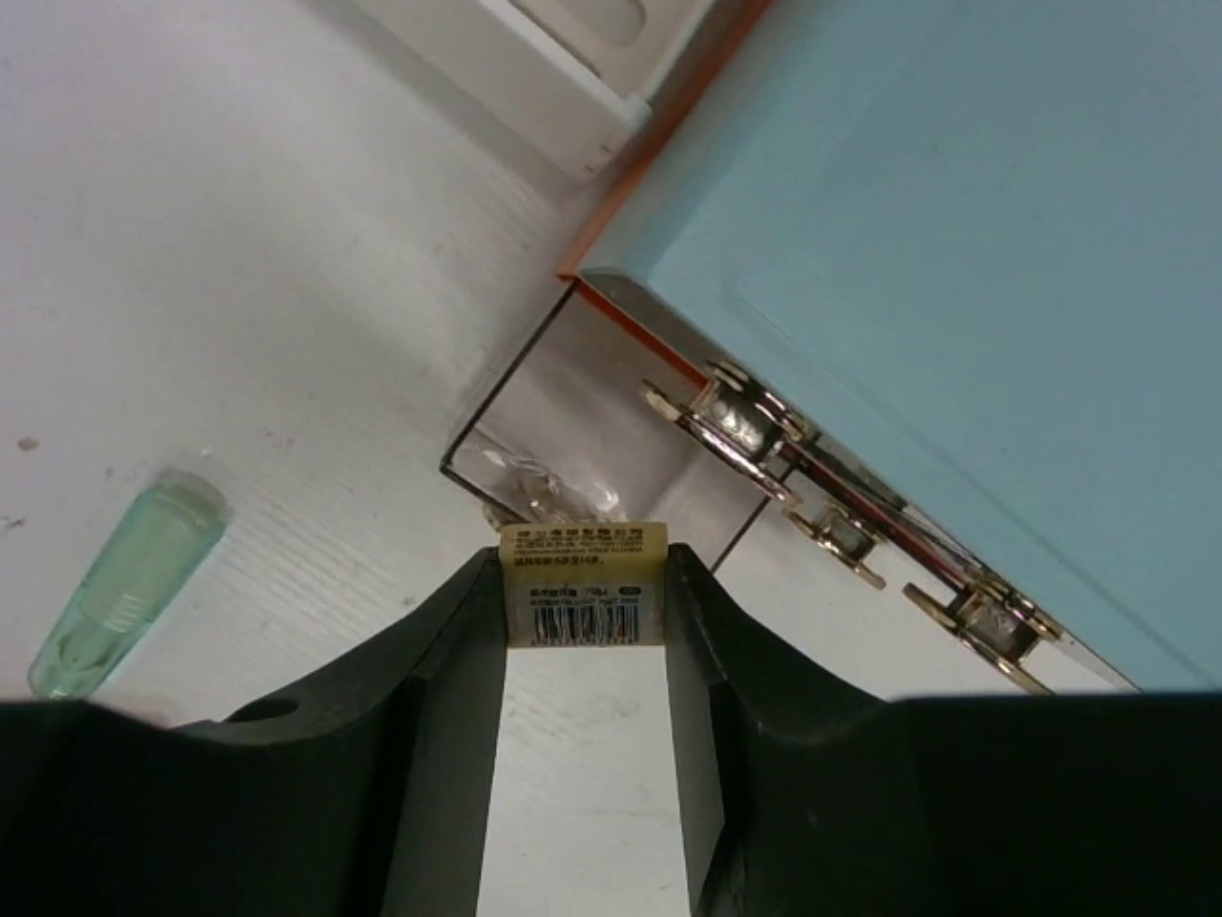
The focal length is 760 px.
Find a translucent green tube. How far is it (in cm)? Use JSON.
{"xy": [172, 526], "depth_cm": 23.4}
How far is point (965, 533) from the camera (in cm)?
12.7
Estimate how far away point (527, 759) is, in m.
0.29
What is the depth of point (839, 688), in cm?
8.0
